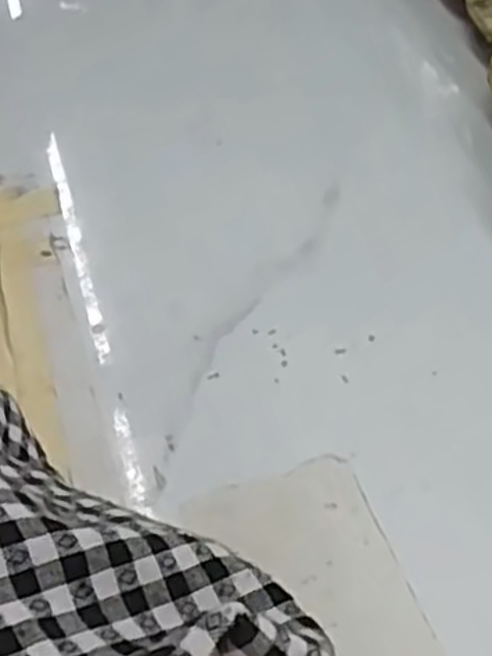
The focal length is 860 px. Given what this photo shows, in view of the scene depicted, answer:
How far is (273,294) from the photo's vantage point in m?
0.319

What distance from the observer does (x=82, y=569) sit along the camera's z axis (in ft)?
0.543

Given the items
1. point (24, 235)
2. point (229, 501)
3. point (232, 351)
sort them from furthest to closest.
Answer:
point (24, 235) > point (232, 351) > point (229, 501)

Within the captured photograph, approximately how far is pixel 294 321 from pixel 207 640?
181mm

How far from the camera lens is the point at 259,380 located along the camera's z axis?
0.971 feet

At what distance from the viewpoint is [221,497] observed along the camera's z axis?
0.267 metres

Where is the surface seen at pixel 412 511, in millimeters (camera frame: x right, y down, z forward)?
(51, 57, 264)

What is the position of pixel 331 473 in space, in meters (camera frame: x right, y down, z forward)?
(0.027, 0.046, 0.272)

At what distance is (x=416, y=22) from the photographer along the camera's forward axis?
0.462 meters

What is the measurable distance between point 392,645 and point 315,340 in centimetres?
10.9

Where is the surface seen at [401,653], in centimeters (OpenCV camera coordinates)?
(4.3, 9.0, 23.7)

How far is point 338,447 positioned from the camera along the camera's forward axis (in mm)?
278

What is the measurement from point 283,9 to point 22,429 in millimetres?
416

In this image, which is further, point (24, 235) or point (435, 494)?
point (24, 235)

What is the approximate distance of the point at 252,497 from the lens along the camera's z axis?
266mm

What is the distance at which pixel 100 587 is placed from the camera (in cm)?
16.6

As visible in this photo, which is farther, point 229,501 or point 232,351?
point 232,351

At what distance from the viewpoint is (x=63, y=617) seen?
0.158 metres

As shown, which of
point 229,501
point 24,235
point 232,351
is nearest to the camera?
point 229,501

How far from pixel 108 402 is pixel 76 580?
0.424 feet

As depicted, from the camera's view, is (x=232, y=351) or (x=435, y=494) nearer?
(x=435, y=494)

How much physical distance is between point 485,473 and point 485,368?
4.2 centimetres

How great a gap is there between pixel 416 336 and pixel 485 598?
0.097 m
